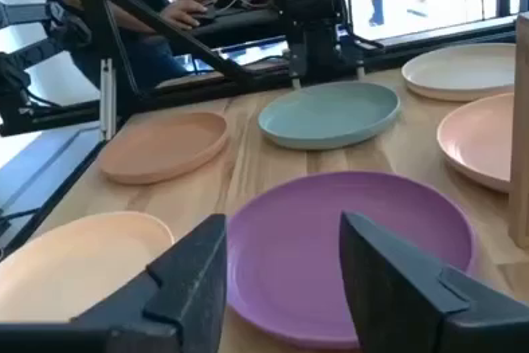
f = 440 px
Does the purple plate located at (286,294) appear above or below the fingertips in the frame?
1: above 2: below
2: below
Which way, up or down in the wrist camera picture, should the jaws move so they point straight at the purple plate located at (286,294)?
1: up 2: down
2: down
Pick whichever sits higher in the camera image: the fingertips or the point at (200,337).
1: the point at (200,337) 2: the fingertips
2: the fingertips
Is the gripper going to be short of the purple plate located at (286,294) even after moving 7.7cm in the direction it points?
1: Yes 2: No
1: Yes
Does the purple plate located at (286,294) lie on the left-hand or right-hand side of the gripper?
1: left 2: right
2: right
